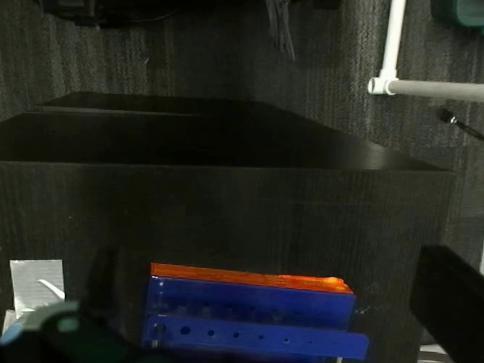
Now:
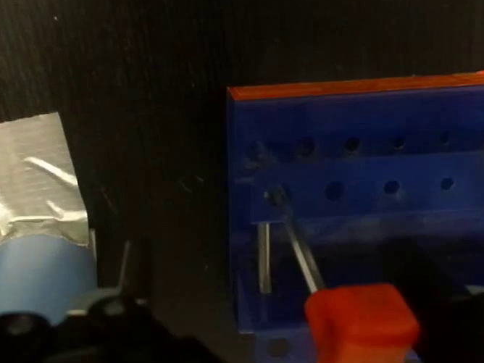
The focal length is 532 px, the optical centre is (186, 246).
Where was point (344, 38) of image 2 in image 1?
[212, 248]
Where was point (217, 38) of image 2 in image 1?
[149, 238]
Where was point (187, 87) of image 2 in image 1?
[131, 258]
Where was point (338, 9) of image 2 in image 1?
[210, 235]
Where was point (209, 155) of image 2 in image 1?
[137, 293]
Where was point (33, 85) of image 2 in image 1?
[52, 245]
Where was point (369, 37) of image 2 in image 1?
[225, 250]
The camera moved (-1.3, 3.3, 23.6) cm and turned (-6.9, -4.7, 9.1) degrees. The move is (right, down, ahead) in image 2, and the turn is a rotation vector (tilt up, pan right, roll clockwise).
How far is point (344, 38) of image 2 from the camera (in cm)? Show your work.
Match in image 1: (212, 248)
Lens distortion: small
With the camera's turn undone = (212, 248) rotated by (6.9, 4.7, -9.1) degrees = (251, 176)
Parallax in y = 176 - 38 = 138 px
Pixels from centre = 176 - 246 = -70 px
Depth = (focal length * move down - pixels from centre * move ahead) / parallax = (532 * 3.3 - (-70) * 23.6) / 138 = (1755.6 - (-1652)) / 138 = 3407.6 / 138 = 24.7 cm
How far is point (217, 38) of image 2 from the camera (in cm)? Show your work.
Match in image 1: (149, 238)
Lens distortion: small
With the camera's turn undone = (149, 238) rotated by (6.9, 4.7, -9.1) degrees = (187, 176)
Parallax in y = 176 - 38 = 138 px
Pixels from centre = 176 - 246 = -70 px
Depth = (focal length * move down - pixels from centre * move ahead) / parallax = (532 * 3.3 - (-70) * 23.6) / 138 = (1755.6 - (-1652)) / 138 = 3407.6 / 138 = 24.7 cm
